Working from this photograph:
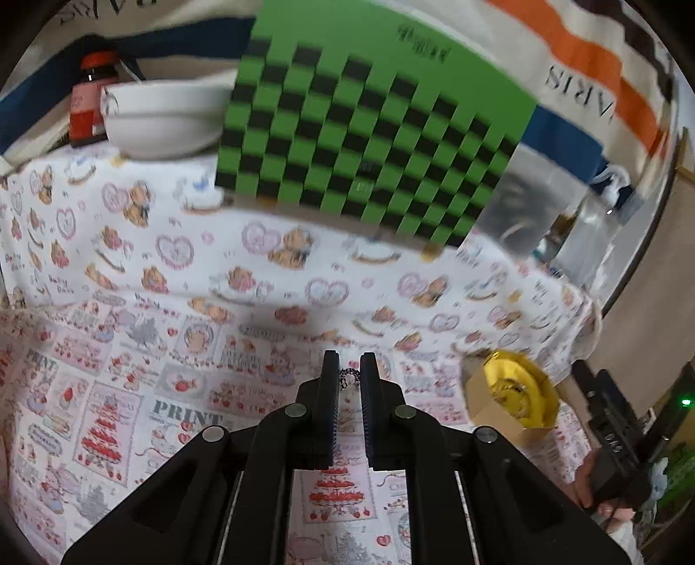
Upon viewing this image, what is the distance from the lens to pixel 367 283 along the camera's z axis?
22.2 cm

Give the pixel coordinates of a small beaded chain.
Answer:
[349, 377]

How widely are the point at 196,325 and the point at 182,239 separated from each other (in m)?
0.086

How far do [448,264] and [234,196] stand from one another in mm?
179

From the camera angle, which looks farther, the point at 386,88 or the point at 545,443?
the point at 545,443

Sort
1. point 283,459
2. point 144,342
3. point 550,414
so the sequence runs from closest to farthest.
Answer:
point 283,459
point 144,342
point 550,414

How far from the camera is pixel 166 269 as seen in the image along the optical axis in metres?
0.188

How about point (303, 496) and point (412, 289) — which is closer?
point (303, 496)

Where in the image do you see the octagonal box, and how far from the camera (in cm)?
(508, 402), 23.4 cm

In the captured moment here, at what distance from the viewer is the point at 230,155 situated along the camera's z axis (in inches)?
4.90

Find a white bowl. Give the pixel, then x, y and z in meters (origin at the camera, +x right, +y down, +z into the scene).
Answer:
(167, 120), at (-0.112, -0.107, 0.115)

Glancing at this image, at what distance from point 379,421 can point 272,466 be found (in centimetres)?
3.6

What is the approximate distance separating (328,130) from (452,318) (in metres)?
0.222

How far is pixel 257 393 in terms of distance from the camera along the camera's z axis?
19.2cm

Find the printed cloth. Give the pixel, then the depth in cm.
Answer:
(130,391), 14.3 cm

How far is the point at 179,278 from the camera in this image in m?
0.194

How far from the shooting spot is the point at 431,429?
66 millimetres

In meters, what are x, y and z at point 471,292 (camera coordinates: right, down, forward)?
(0.127, 0.002, 0.248)

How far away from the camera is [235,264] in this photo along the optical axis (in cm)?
19.4

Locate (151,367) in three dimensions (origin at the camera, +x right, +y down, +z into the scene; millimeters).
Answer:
(-158, 62, 167)

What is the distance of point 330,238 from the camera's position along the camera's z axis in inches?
7.57
